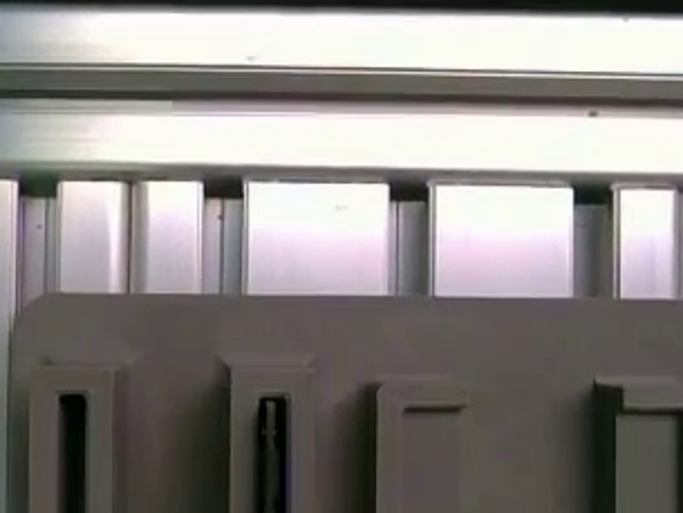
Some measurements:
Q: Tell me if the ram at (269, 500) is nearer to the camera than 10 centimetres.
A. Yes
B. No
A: B.
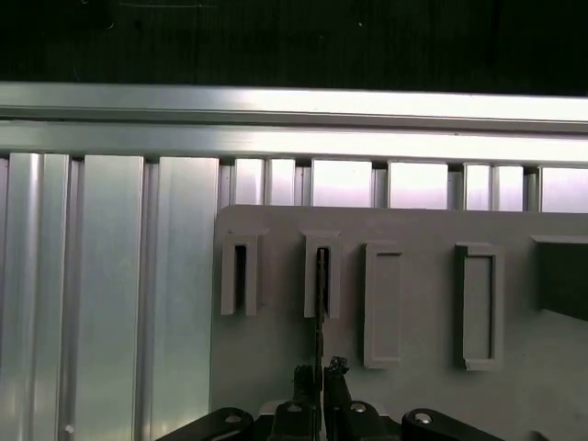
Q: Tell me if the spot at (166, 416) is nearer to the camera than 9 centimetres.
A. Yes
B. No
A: B.
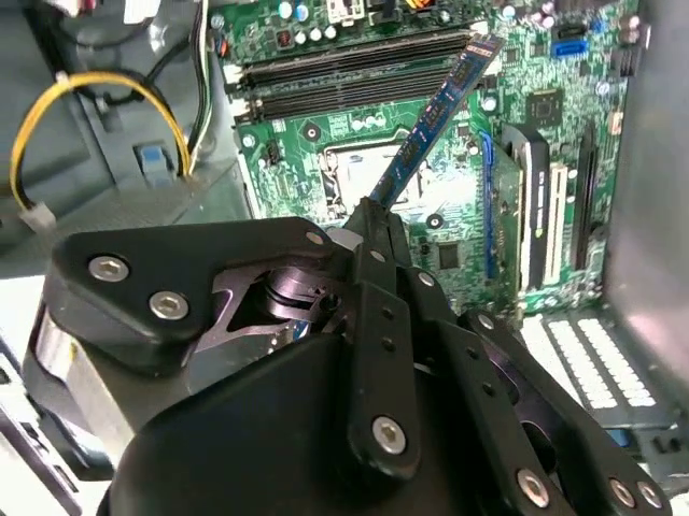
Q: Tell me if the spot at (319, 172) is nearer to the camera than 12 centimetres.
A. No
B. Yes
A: A.
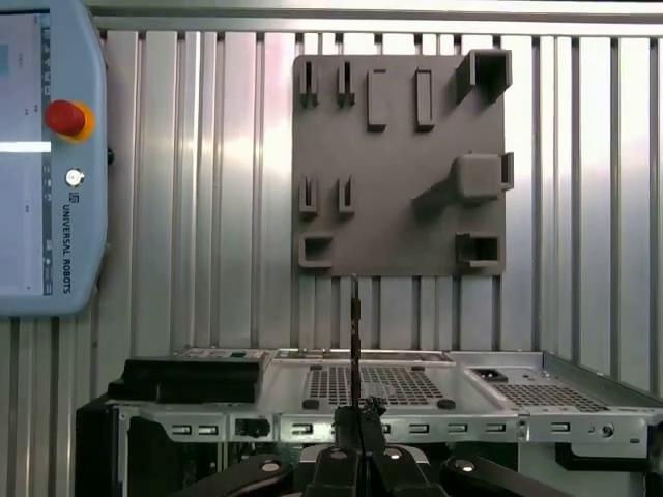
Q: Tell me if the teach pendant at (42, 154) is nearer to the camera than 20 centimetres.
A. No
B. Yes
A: A.
